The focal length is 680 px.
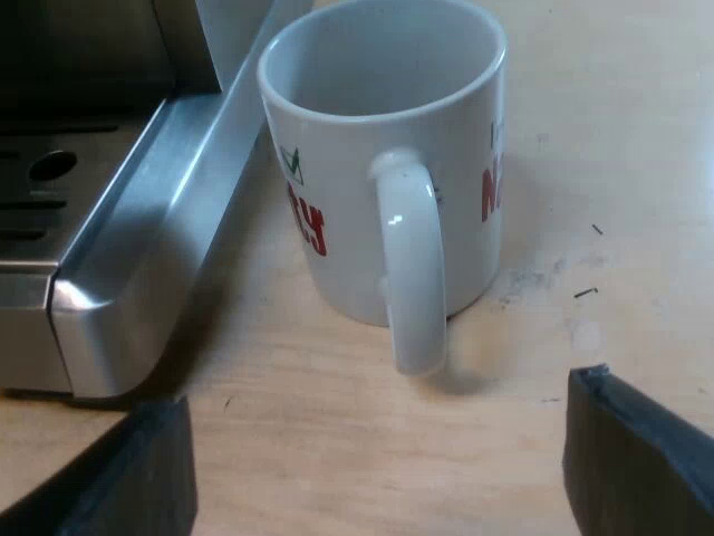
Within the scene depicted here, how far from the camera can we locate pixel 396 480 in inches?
8.84

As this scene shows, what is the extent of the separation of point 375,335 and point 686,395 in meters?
0.113

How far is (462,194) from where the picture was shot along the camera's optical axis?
22.6 cm

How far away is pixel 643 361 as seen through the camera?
0.247 metres

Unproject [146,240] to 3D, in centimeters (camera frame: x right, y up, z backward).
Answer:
(-7.8, 1.4, -24.3)

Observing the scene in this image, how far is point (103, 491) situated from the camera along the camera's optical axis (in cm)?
8.0

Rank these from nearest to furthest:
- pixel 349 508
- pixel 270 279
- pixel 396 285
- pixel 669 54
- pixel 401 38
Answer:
pixel 396 285
pixel 349 508
pixel 401 38
pixel 270 279
pixel 669 54

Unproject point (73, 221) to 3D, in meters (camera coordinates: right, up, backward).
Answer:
(-0.105, 0.021, -0.245)

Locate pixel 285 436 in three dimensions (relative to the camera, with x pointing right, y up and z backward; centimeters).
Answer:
(-2.9, -5.5, -24.1)

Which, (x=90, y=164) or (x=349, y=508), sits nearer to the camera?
(x=349, y=508)

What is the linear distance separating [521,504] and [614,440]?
0.419 feet

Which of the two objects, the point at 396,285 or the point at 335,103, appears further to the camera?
the point at 335,103

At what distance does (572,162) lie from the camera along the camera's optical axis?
13.00 inches

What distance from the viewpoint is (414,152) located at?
0.671 feet

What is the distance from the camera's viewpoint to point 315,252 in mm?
255

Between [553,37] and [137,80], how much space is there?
0.248m

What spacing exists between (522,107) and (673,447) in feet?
1.007

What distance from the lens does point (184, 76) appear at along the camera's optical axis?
11.81 inches

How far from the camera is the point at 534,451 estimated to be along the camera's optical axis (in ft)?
0.743

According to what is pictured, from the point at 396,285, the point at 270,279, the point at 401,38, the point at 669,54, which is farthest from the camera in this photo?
the point at 669,54

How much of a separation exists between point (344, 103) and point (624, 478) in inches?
8.10

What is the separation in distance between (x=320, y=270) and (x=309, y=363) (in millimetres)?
36

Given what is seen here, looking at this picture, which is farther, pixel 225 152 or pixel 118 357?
pixel 225 152
